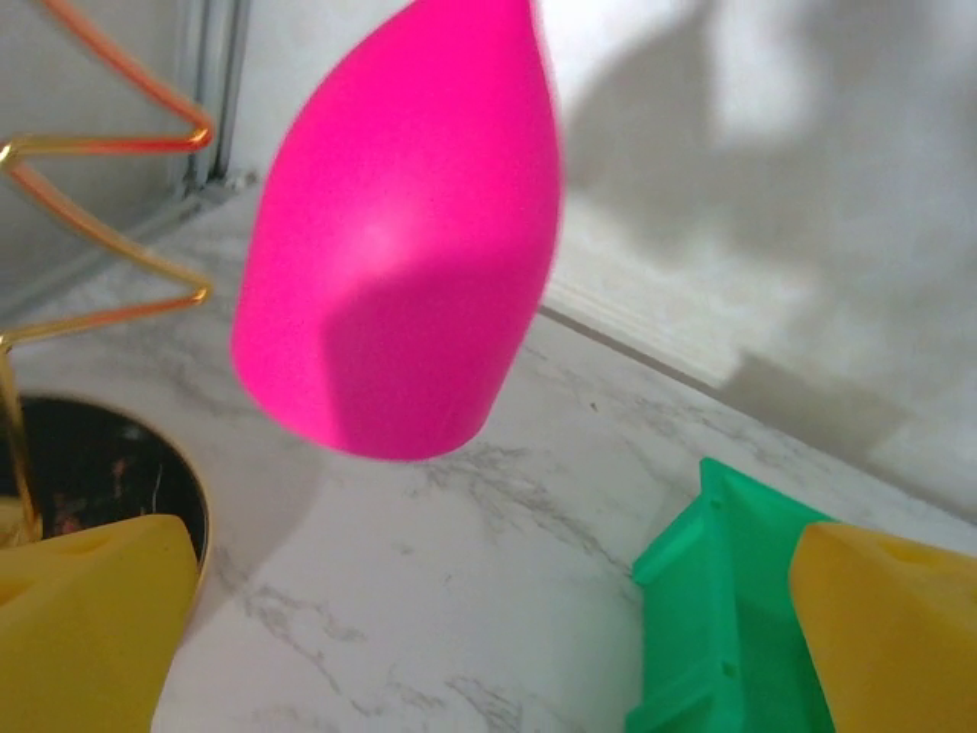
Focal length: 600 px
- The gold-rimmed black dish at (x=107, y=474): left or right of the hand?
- left
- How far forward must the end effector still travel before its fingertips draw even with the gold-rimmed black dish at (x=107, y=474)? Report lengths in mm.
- 128 millimeters
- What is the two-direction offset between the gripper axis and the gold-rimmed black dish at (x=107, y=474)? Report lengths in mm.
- left: 167 millimeters / down: 95 millimeters
